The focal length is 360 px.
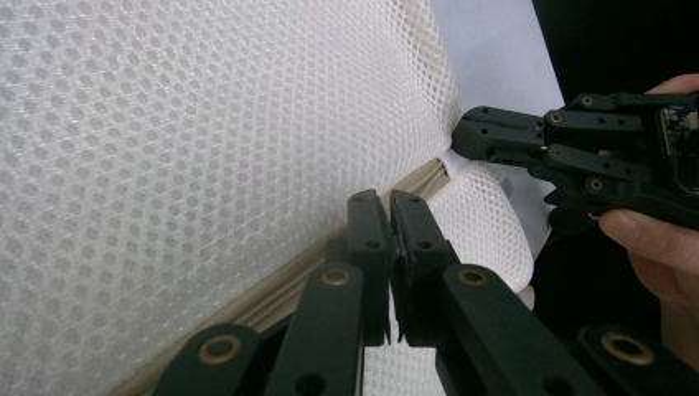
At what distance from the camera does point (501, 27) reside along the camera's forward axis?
0.258 meters

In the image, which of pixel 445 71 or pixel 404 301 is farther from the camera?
pixel 445 71

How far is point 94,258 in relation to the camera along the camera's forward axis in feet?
0.262

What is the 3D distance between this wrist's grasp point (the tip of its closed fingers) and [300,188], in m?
0.028

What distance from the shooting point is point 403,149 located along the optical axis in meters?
0.154

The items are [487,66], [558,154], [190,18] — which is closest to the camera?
[190,18]

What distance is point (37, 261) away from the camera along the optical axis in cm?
7.3

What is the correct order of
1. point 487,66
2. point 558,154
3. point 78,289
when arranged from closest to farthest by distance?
point 78,289 → point 558,154 → point 487,66

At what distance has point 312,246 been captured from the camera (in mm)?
101

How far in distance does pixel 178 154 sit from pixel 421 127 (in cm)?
10.7

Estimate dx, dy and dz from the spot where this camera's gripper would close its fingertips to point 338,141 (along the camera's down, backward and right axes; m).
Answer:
(-0.028, -0.017, -0.014)

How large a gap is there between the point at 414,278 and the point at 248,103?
73 mm

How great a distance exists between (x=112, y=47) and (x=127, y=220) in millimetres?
43

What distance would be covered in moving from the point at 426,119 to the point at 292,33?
2.87 inches

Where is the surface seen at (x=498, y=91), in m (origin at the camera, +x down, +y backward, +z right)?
(-0.072, -0.240, 0.100)

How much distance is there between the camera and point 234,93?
109 mm

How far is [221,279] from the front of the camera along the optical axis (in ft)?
0.307

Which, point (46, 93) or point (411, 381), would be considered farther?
point (411, 381)

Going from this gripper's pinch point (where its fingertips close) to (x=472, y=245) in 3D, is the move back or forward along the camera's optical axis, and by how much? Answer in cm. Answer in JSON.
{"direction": "forward", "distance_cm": 5.4}

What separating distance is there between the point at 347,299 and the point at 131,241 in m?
0.056

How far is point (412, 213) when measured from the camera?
94mm

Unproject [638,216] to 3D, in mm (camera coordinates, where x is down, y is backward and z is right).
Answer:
(9, -168, 137)

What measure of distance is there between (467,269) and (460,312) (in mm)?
13

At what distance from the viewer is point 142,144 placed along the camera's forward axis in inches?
3.52

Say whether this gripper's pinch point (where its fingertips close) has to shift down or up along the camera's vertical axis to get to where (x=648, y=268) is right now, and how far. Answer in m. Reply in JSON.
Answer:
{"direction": "down", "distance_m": 0.034}

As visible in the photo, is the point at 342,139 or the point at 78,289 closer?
the point at 78,289

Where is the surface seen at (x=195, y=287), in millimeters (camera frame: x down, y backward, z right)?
(23, -93, -40)
